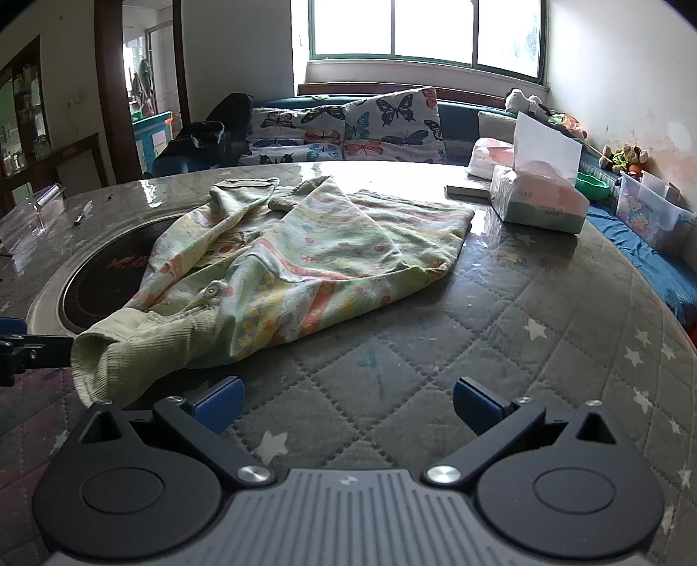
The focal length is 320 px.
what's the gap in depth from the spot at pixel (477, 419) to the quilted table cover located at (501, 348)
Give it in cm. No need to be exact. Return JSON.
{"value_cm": 10}
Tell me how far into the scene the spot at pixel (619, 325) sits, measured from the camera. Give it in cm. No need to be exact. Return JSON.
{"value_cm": 22}
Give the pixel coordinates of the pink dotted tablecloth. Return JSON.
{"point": null}
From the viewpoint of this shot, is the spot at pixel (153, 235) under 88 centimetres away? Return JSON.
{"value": true}
